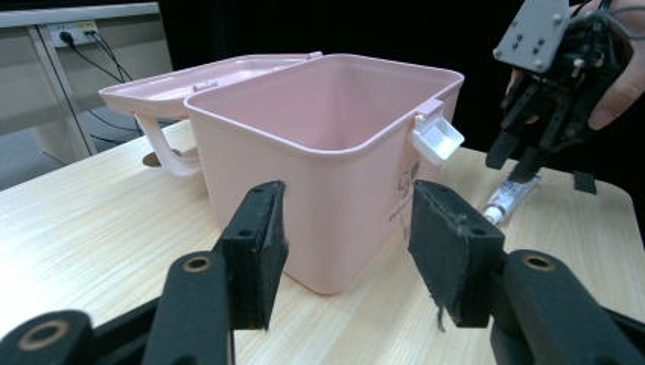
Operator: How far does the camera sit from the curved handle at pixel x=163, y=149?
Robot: 0.327 meters
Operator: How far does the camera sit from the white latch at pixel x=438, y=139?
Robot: 0.240 meters
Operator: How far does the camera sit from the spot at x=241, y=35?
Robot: 1.374 meters
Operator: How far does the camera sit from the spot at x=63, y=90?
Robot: 1.295 meters
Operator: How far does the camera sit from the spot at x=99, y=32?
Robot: 1.320 meters
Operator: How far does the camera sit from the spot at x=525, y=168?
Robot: 0.320 meters
